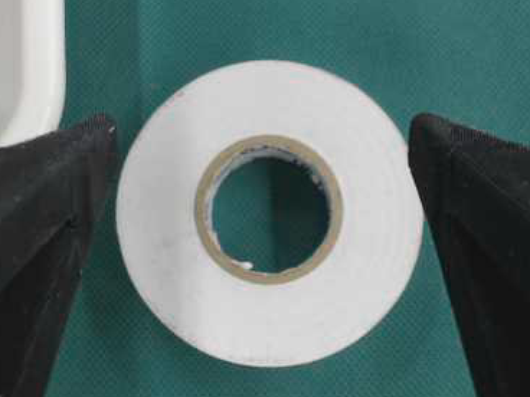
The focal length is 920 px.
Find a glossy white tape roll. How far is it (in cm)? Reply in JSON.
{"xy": [245, 112], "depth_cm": 23.0}
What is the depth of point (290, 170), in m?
0.246
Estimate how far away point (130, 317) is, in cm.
23.8
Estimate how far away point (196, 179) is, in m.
0.227
